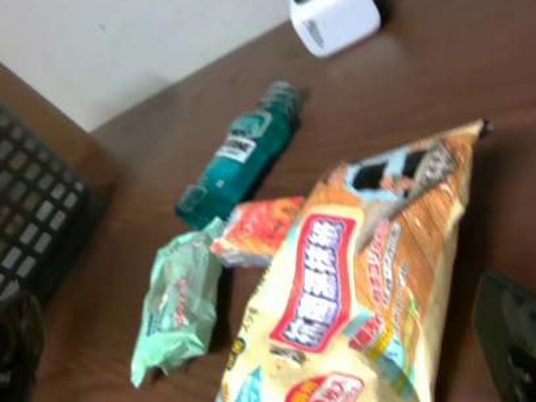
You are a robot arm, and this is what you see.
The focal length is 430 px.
<question>In the real world, how wide is the teal bottle? (in cm) Round it.</question>
<answer>5 cm</answer>
<question>Which is nearer in depth, the teal bottle or the pale green packet?</question>
<answer>The pale green packet</answer>
<question>How big is the teal bottle along its longest side? (in cm) Round it.</question>
<answer>18 cm</answer>
